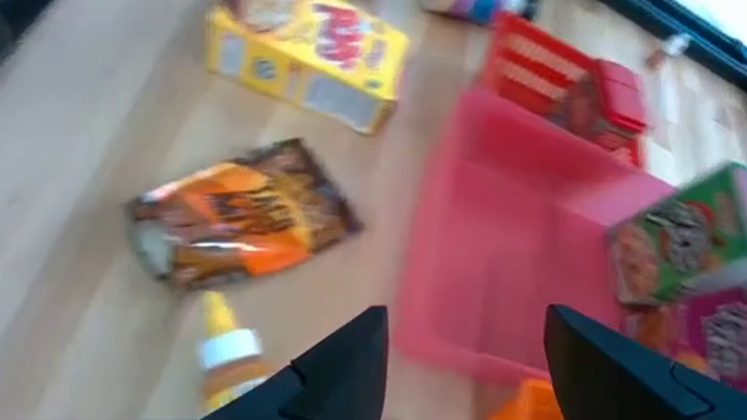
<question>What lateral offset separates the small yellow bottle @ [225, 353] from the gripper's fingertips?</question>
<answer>Left: 11.1 cm</answer>
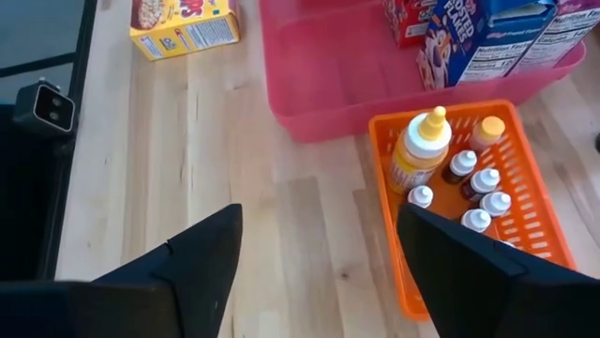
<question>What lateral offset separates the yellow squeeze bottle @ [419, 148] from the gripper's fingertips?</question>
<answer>Right: 6.7 cm</answer>
